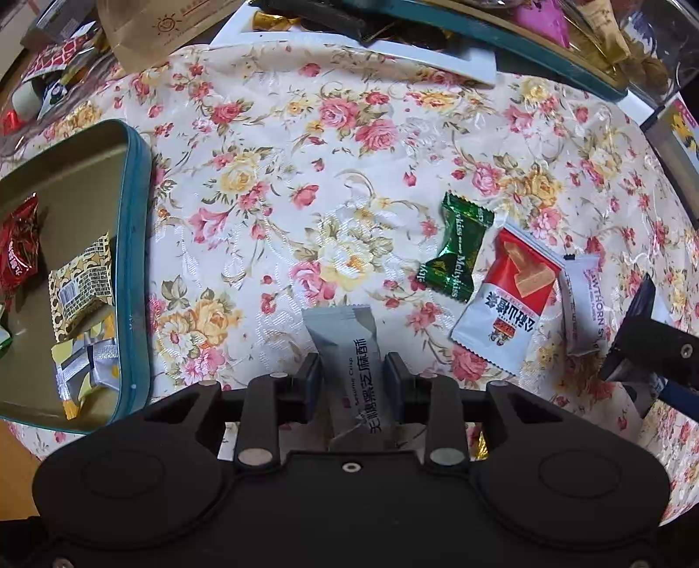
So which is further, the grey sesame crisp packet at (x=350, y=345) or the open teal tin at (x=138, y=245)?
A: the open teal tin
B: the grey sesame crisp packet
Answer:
A
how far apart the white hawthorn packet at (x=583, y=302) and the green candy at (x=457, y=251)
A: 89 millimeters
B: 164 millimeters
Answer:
A
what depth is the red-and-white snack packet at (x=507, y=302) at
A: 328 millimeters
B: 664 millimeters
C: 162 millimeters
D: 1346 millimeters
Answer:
C
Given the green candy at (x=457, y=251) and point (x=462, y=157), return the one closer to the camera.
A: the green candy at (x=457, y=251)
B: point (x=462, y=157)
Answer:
A
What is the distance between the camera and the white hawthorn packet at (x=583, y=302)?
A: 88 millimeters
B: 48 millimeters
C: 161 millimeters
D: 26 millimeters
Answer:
C
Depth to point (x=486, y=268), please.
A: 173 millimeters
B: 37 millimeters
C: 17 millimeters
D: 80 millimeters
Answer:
A
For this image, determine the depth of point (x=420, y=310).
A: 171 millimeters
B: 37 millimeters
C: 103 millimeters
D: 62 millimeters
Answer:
A
